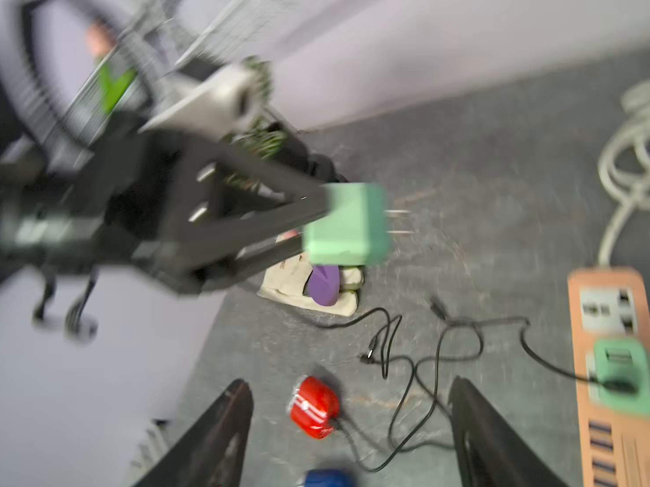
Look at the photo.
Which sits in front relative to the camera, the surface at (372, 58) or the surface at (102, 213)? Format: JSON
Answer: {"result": "surface at (102, 213)"}
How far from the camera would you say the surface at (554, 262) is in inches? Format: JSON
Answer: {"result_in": 11.5}
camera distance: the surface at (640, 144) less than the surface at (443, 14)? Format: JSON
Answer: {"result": true}
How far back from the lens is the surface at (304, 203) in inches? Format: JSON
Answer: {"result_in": 5.9}
